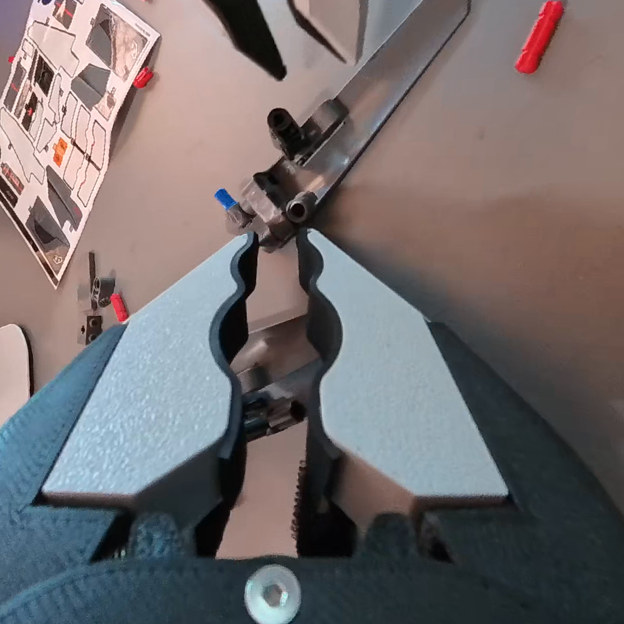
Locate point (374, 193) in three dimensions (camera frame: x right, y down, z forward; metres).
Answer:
(0.019, -0.037, 0.138)

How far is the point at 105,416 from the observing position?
7.3 cm

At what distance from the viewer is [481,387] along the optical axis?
83 millimetres

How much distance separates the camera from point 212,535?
18.0cm

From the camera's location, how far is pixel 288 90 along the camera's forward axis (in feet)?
0.517

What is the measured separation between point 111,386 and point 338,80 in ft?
0.394

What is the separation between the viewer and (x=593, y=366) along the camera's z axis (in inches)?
4.21

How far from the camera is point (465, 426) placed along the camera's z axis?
0.076 meters

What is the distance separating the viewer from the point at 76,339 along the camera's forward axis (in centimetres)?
25.4

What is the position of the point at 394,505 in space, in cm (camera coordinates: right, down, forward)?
(1.1, 2.7, 6.7)

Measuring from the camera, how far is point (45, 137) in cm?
26.5

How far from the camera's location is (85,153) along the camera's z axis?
243mm

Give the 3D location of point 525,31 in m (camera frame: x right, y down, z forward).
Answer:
(0.053, -0.070, 0.112)
